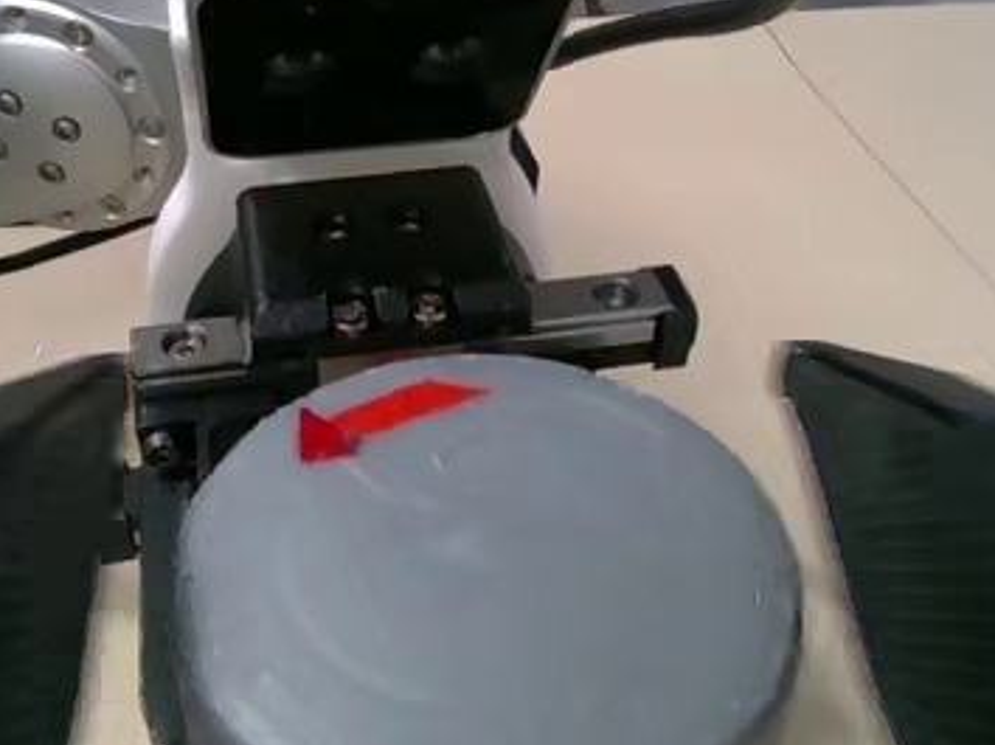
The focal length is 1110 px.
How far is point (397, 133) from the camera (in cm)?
13.9
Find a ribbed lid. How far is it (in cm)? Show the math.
Position in the image: (490, 645)
Edge pixels: (181, 635), (796, 635)
Size in the image = 796 - 181 = 615 px
True size: about 4.0 cm
Distance from the camera = focal length * true size / size in the image = 1110 * 4.0 / 615 = 7.2 cm
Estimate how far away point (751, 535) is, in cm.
7.5
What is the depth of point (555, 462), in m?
0.08
